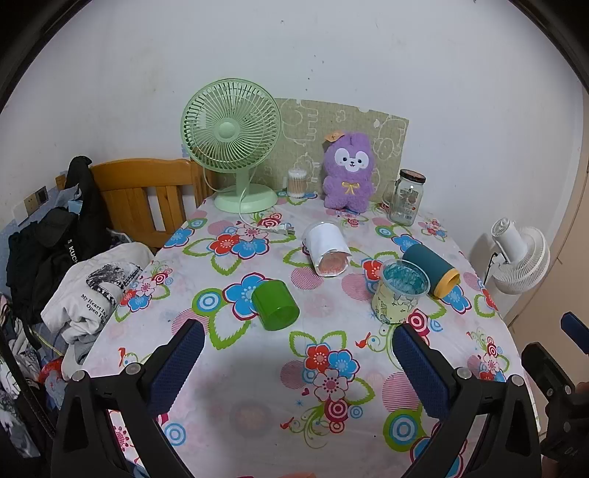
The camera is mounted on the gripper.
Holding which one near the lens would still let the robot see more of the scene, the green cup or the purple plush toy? The green cup
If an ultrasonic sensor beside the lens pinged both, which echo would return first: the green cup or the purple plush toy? The green cup
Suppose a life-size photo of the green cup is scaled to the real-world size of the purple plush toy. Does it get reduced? No
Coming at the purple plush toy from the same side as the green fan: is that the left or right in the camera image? Left
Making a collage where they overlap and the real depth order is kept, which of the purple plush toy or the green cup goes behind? The purple plush toy
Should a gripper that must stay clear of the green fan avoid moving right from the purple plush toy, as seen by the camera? No
